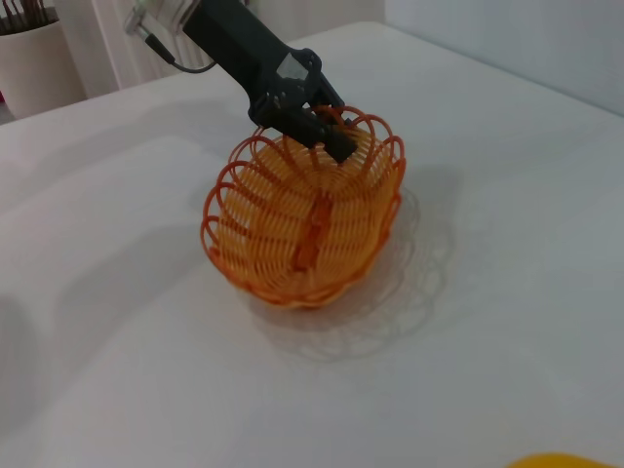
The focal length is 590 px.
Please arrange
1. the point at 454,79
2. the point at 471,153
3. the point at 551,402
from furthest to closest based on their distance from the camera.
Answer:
the point at 454,79
the point at 471,153
the point at 551,402

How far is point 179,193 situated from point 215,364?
215mm

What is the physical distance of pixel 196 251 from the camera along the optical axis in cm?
44.5

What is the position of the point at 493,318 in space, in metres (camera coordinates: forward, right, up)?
(0.349, 0.103, -0.049)

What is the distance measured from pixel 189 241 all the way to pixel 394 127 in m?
0.235

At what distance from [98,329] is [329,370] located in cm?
16.0

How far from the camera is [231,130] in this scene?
0.616m

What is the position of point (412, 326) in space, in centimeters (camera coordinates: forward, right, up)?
(35.3, 5.6, -5.4)

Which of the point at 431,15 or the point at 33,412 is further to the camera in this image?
the point at 431,15

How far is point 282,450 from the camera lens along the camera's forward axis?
296 mm

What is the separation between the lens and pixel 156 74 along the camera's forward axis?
172.1 centimetres

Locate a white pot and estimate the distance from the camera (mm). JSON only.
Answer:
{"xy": [34, 63], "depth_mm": 1759}

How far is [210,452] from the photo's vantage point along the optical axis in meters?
0.301

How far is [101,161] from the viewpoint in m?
0.596

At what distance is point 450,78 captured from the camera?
647mm

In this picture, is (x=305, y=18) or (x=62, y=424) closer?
(x=62, y=424)

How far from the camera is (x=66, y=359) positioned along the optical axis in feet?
1.215

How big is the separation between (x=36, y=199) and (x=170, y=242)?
17.4 centimetres

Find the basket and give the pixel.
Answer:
(303,224)
